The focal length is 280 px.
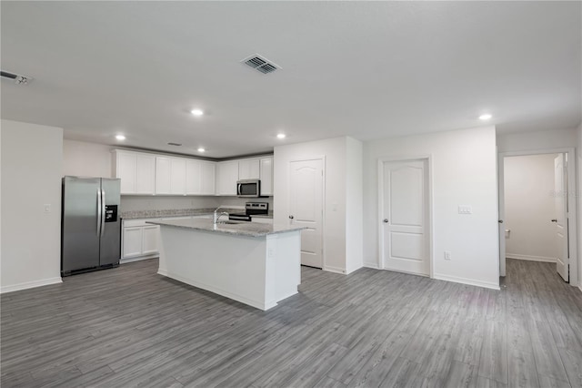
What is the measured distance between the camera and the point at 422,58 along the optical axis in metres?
2.20

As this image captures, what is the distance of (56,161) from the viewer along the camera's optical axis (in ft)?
14.4

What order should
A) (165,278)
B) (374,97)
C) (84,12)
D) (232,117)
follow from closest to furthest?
(84,12) → (374,97) → (232,117) → (165,278)

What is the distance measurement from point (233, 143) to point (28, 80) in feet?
10.9

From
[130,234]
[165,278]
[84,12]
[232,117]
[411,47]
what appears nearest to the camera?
[84,12]

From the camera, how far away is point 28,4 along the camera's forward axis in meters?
1.61

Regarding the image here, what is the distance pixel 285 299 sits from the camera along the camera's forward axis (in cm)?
369

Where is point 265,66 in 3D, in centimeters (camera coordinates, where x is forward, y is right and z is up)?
(235, -21, 108)

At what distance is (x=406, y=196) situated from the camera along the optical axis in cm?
506

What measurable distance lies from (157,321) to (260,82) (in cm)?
277

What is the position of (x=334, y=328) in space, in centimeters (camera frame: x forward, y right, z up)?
(289, 45, -141)

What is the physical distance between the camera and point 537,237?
19.6 feet

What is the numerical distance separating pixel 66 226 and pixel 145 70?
3860 mm

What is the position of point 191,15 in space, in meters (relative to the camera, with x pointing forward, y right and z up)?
(1.69, -0.61, 1.09)

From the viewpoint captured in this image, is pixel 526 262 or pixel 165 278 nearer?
pixel 165 278

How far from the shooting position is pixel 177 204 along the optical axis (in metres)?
7.38

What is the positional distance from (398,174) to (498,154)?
1696mm

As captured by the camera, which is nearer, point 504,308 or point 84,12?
point 84,12

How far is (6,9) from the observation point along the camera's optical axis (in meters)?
1.65

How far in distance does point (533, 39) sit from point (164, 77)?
9.71ft

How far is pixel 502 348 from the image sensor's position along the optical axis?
8.25ft

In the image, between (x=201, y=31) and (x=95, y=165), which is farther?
(x=95, y=165)

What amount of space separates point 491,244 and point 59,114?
6.48 meters
